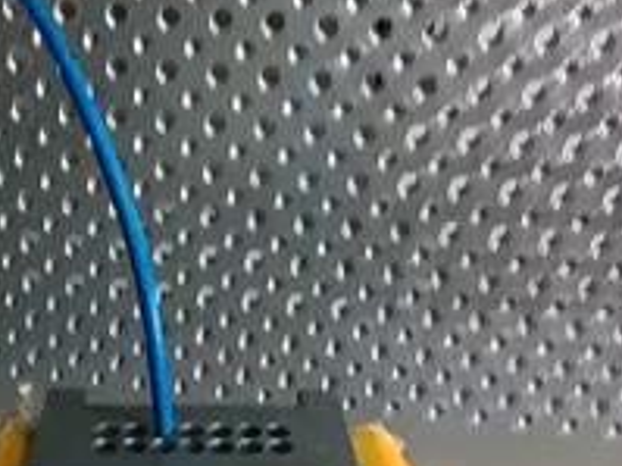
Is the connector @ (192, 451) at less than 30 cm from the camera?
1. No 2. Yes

2

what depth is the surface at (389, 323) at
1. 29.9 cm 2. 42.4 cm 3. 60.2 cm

2

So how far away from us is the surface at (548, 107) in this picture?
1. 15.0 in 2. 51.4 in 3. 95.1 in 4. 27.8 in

1

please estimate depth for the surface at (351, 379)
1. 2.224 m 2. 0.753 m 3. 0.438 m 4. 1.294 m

3

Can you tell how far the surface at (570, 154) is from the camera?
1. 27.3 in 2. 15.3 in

2

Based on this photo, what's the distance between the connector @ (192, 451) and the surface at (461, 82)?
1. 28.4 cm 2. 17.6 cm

1

